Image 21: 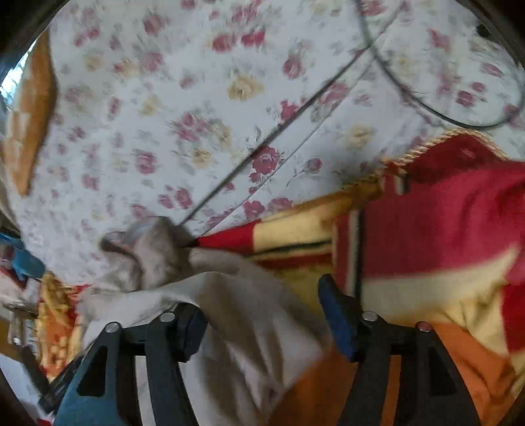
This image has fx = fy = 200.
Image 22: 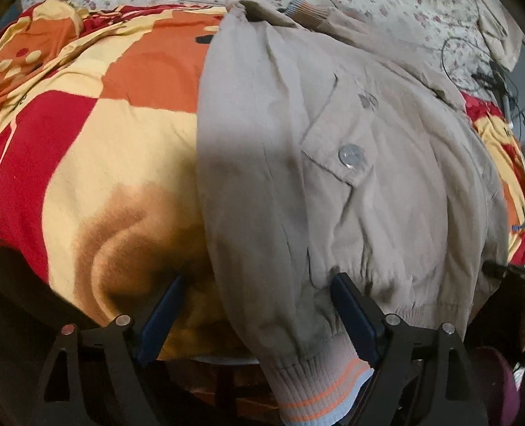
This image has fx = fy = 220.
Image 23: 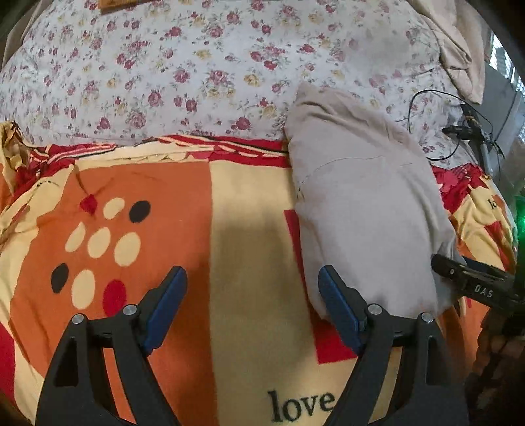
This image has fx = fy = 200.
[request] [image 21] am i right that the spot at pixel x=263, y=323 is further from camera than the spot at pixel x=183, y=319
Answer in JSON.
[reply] {"estimate": true}
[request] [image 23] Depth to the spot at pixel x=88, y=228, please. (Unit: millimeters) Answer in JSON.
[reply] {"estimate_mm": 164}
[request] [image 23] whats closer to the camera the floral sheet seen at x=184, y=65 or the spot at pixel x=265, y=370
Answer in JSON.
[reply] {"estimate": "spot at pixel x=265, y=370"}
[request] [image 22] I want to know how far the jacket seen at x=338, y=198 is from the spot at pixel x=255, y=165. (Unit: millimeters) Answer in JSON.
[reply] {"estimate_mm": 57}
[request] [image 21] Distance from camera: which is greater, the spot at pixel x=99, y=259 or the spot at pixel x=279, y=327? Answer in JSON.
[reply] {"estimate": "spot at pixel x=99, y=259"}
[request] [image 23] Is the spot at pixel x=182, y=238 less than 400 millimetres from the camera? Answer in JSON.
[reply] {"estimate": true}
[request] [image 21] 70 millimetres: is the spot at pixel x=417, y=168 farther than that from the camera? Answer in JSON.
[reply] {"estimate": true}
